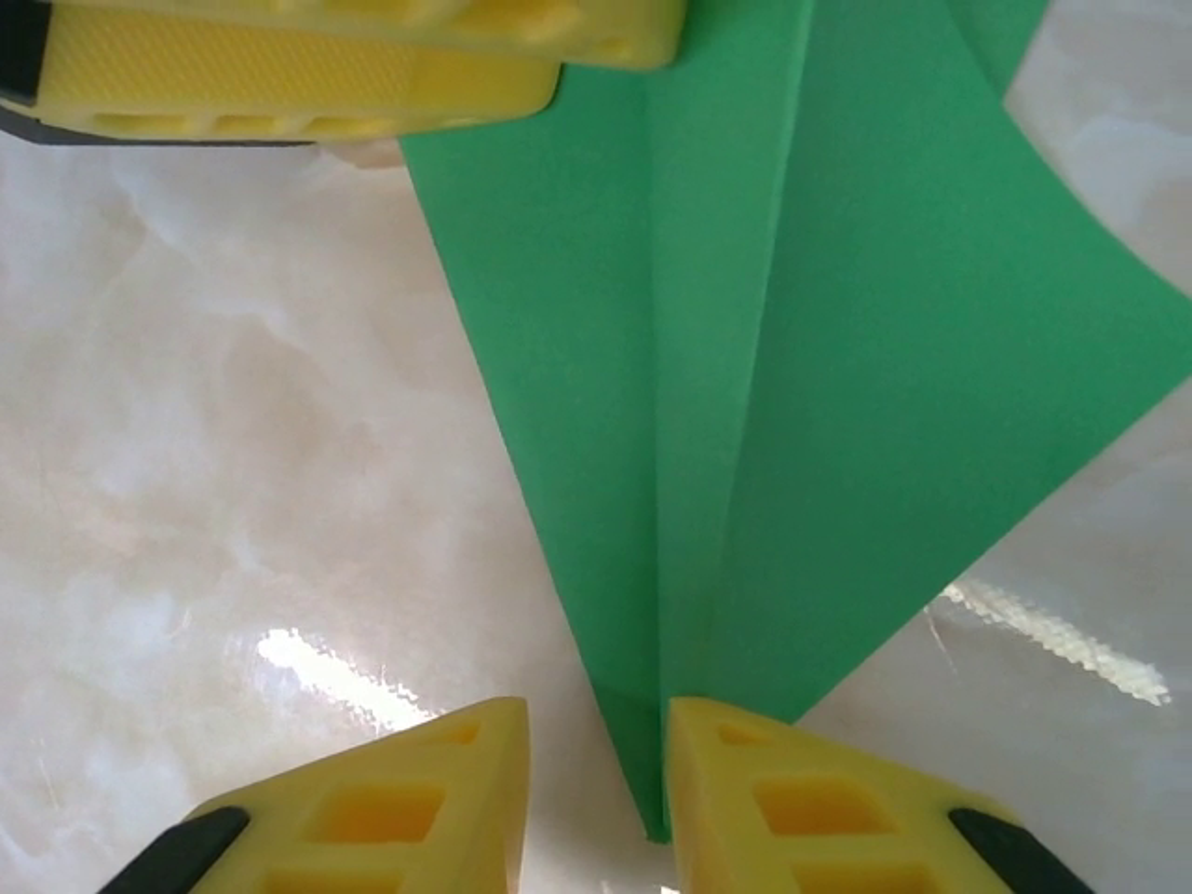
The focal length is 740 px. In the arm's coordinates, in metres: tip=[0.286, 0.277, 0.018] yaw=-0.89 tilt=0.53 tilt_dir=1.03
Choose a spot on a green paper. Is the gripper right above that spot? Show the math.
Green paper: at (961, 336)
Where the gripper would land: (614, 708)
Offset right in the image ~ 0.046 m
Offset up in the image ~ 0.050 m
Image right, in the arm's axes = (cos(yaw), sin(yaw)) = (cos(-0.89), sin(-0.89)) = (0.629, -0.777)
Image up, in the arm's axes = (-sin(yaw), cos(yaw)) = (0.777, 0.629)
Move = offset right * image right + offset up * image up = 0.046 * (0.629, -0.777) + 0.050 * (0.777, 0.629) = (0.068, -0.004) m
Goal = tip + move = (0.286, 0.277) + (0.068, -0.004) = (0.354, 0.273) m
Length of the move = sqrt(0.068**2 + (-0.004)**2) = 0.068 m
Lined up (within 0.02 m)? 0.068 >= 0.02, so no
